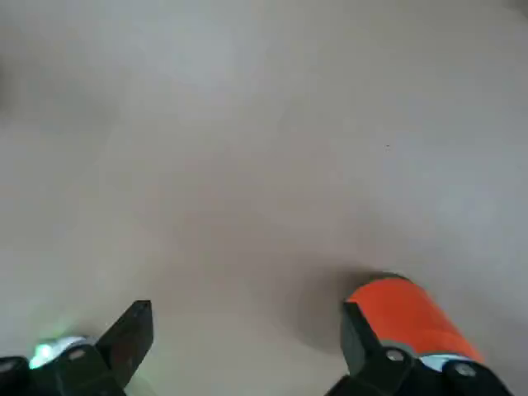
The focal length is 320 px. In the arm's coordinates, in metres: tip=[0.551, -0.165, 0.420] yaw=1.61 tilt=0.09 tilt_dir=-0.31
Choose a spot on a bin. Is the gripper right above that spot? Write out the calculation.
Bin: at (407, 319)
Where the gripper would land: (272, 180)
Gap right in the picture ≈ 0.203 m
Gap up in the picture ≈ -0.189 m
Picture right, in the arm's axes = (cos(yaw), sin(yaw)) = (cos(1.61), sin(1.61)) = (-0.039, 0.999)
Picture up, in the arm's axes = (-sin(yaw), cos(yaw)) = (-0.999, -0.039)
Move = gap right · picture right + gap up · picture up = 0.203 · (-0.039, 0.999) + (-0.189) · (-0.999, -0.039) = (0.181, 0.210) m
Goal = tip + move = (0.551, -0.165) + (0.181, 0.210) = (0.732, 0.045) m
Length of the move = √(0.181² + 0.210²) = 0.277 m
Lined up (within 0.02 m)? 0.277 ≥ 0.02, so no
